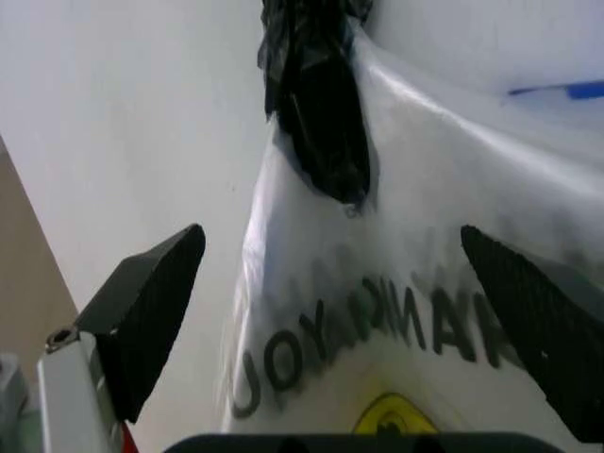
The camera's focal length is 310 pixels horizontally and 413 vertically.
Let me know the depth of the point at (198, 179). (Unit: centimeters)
31.4 centimeters.
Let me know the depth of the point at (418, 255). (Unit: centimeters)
16.4 centimeters.
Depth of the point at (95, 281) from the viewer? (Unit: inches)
22.9 inches.
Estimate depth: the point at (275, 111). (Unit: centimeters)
19.5 centimeters.
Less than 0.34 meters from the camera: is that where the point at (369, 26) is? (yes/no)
Yes.
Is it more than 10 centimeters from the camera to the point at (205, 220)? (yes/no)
Yes.
